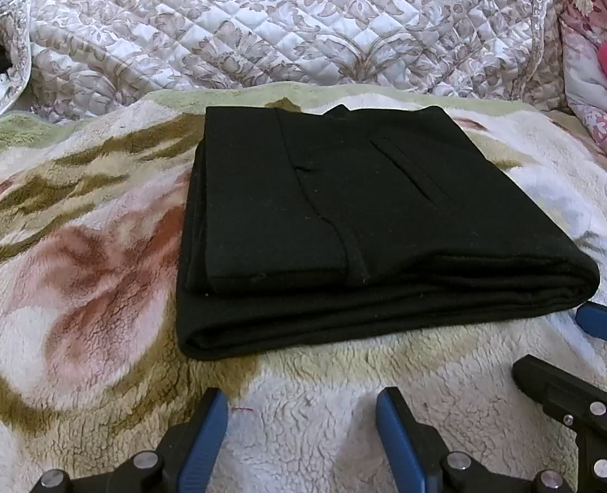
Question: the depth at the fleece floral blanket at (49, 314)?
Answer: 15.0 cm

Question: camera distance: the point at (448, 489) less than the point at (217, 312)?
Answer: Yes

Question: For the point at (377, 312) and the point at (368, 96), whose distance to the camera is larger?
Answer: The point at (368, 96)

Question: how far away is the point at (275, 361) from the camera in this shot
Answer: 12.7 cm

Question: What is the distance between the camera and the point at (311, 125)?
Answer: 22.3 cm

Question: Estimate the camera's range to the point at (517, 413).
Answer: 10.2 cm

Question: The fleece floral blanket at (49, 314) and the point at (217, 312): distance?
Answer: 12.0 cm

